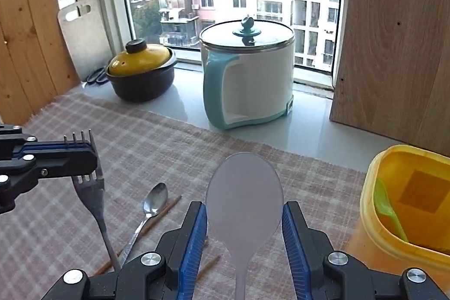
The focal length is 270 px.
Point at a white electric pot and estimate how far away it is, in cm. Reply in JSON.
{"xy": [250, 78], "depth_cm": 41.0}
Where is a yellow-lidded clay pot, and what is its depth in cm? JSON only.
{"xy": [141, 73], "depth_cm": 50.0}
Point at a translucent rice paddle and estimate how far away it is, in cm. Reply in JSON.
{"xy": [242, 197], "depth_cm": 12.1}
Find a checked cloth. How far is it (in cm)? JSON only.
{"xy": [171, 155], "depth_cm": 42.4}
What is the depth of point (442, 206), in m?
0.23
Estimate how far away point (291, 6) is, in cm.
52.9
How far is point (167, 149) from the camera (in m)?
0.43
